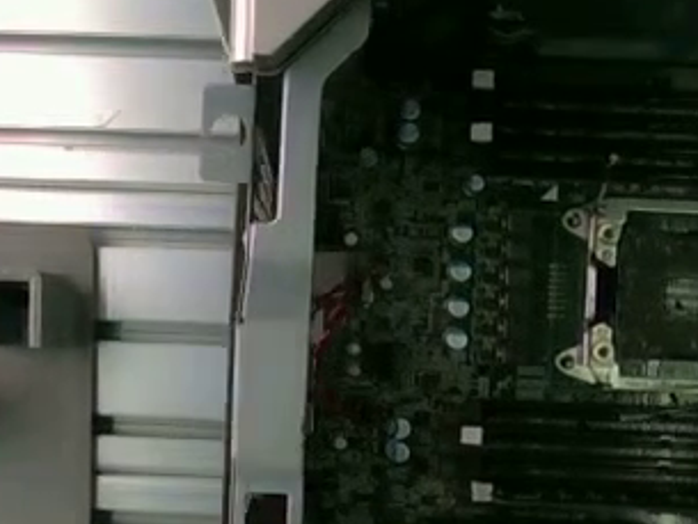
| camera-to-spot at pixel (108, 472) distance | 37 cm |
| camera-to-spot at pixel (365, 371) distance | 36 cm |
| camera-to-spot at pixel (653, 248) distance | 36 cm |
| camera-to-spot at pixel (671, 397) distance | 36 cm |
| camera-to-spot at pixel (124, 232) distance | 38 cm |
